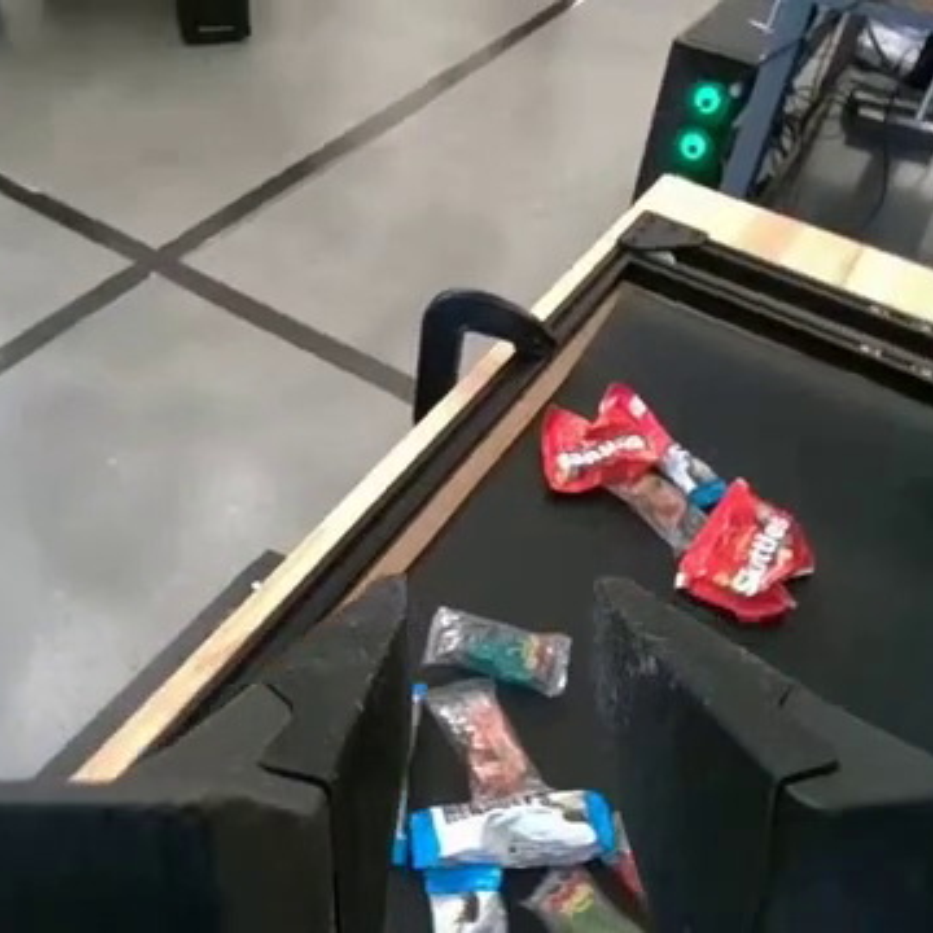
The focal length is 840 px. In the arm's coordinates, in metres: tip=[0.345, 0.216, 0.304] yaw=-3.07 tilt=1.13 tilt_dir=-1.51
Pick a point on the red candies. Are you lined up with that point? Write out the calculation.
Red candies: at (739, 553)
Going straight down, the gripper lands: below the picture
Offset right in the picture: about 0.177 m
Offset up in the picture: about 0.250 m
Picture right, in the arm's axes = (cos(yaw), sin(yaw)) = (cos(-3.07), sin(-3.07)) = (-0.997, -0.072)
Picture up, in the arm's axes = (-sin(yaw), cos(yaw)) = (0.072, -0.997)
Move = offset right * picture right + offset up * picture up = 0.177 * (-0.997, -0.072) + 0.250 * (0.072, -0.997) = (-0.158, -0.262) m
Goal = tip + move = (0.345, 0.216) + (-0.158, -0.262) = (0.187, -0.046) m
Length of the move = sqrt((-0.158)^2 + (-0.262)^2) = 0.306 m
Lined up (within 0.02 m)? 0.306 >= 0.02, so no
